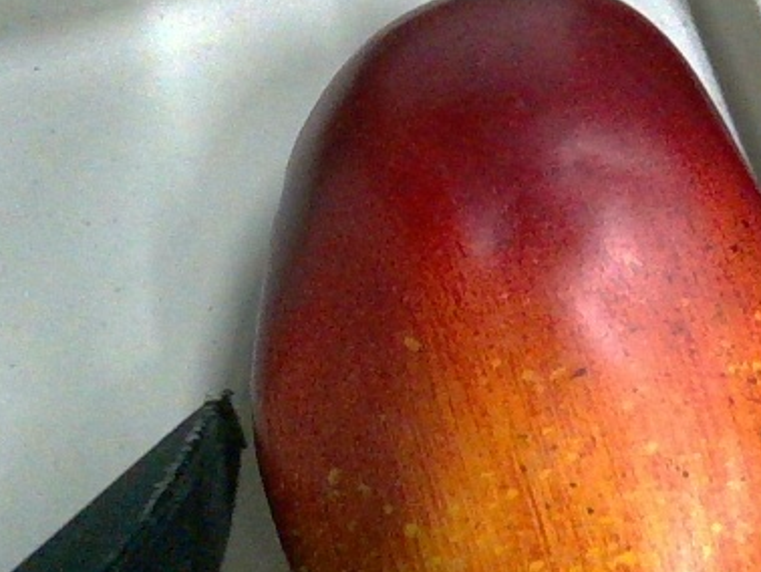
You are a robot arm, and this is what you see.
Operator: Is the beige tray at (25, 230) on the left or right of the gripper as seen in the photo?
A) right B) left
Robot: B
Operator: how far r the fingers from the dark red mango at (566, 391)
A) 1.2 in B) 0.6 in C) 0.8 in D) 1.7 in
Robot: A
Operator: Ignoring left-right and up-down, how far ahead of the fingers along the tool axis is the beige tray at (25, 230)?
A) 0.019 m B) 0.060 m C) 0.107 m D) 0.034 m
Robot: D
